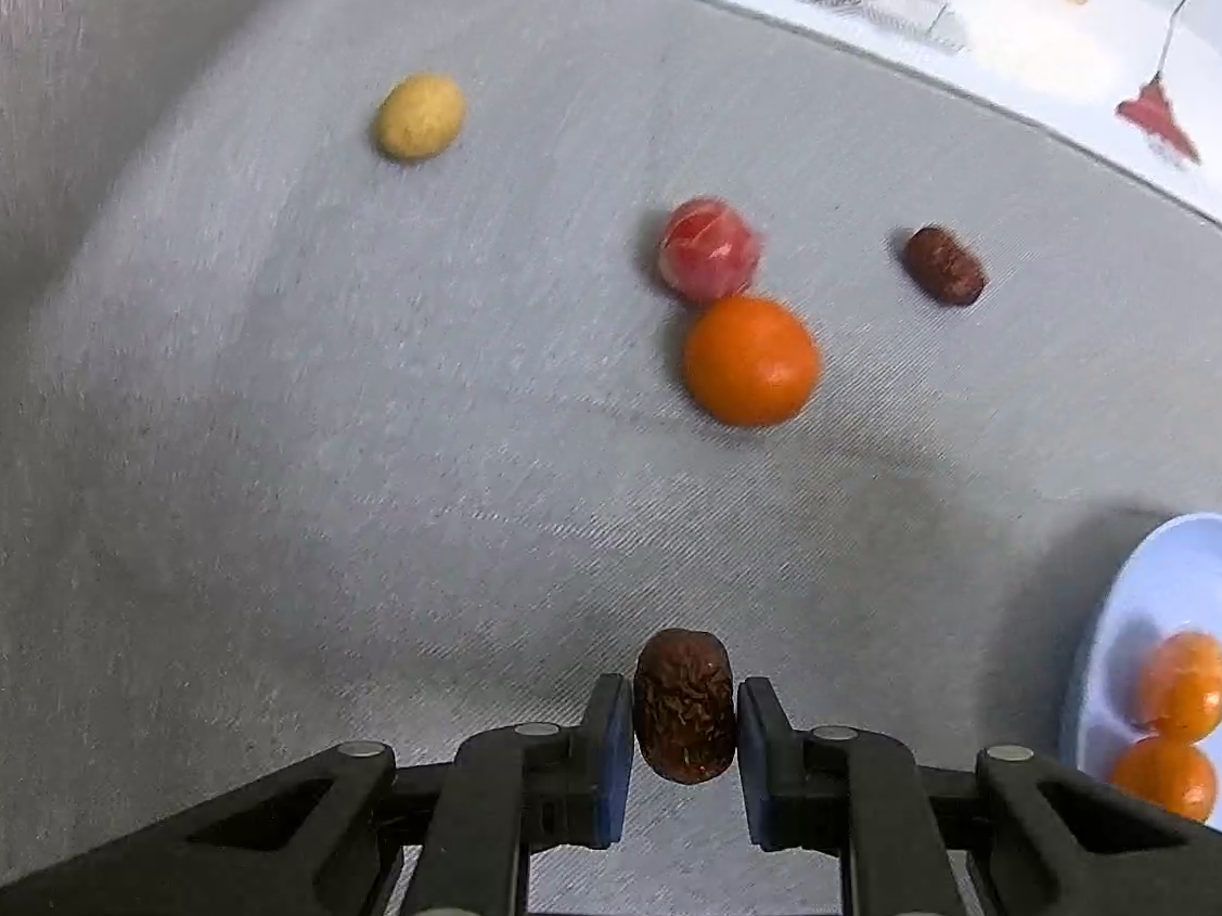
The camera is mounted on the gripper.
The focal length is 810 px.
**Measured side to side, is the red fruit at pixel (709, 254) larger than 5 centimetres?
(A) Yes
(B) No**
B

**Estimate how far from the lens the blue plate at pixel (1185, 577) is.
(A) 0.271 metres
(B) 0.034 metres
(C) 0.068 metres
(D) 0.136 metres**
A

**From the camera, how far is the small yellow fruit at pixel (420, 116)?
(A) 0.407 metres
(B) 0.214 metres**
B

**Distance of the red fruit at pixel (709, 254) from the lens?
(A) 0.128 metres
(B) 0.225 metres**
B

